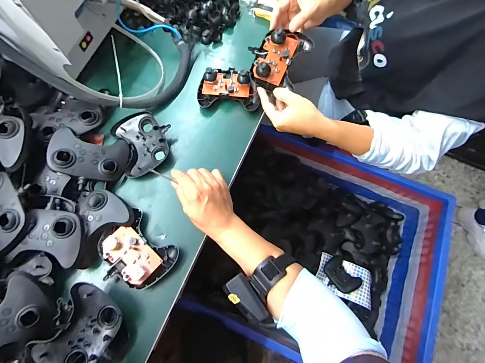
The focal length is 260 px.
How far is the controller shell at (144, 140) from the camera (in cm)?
48.3
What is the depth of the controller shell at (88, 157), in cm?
44.3
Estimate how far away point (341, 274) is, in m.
0.85
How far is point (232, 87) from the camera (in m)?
0.50
